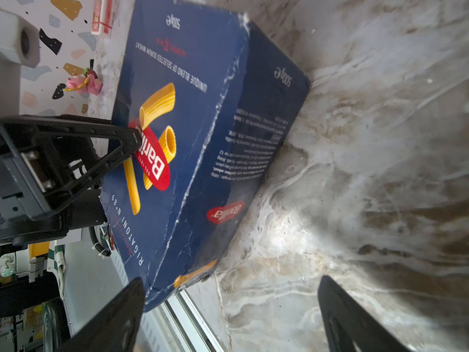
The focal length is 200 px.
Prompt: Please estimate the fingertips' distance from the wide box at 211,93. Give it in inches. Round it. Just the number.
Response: 4

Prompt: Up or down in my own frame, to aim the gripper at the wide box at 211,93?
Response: up

